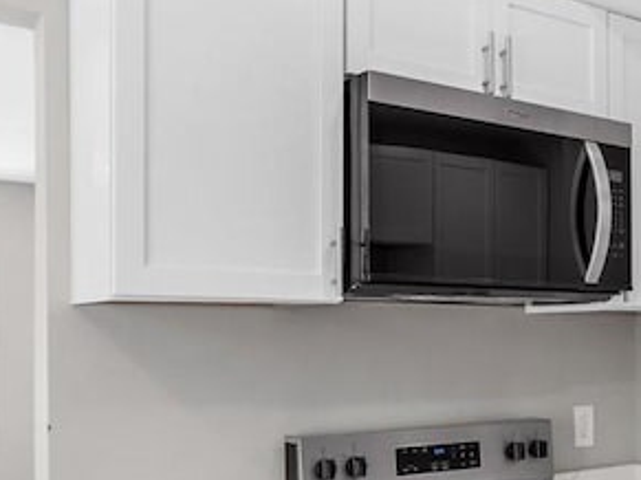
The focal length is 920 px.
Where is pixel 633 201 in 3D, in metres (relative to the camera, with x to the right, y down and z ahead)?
(0.79, -0.10, 2.27)

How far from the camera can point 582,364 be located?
2.64m

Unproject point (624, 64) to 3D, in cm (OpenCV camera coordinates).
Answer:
(76, -44, 230)

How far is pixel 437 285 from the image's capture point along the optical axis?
1843 mm

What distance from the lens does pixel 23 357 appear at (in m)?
6.29

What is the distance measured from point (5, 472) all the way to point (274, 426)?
15.1 feet

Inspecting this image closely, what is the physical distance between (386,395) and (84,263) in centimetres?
84

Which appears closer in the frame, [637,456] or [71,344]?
[71,344]

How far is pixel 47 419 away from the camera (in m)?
1.93

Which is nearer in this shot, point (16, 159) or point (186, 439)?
point (186, 439)

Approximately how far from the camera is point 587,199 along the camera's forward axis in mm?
2058

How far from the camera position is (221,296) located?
177cm

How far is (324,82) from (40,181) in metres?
0.62

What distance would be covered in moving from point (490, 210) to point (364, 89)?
36 cm

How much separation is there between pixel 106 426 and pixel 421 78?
99 cm

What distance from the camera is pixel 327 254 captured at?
1.87 metres

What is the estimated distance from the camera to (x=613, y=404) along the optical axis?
2.67 m

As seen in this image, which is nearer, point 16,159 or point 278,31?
point 278,31

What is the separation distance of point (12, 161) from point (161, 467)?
4.06 meters

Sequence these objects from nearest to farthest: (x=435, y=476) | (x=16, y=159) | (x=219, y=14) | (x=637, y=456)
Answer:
(x=219, y=14) → (x=435, y=476) → (x=637, y=456) → (x=16, y=159)

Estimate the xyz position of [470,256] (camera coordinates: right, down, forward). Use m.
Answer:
(0.31, 0.03, 1.89)

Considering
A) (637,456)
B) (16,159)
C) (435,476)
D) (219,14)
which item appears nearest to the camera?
(219,14)

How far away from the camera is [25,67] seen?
3.92m
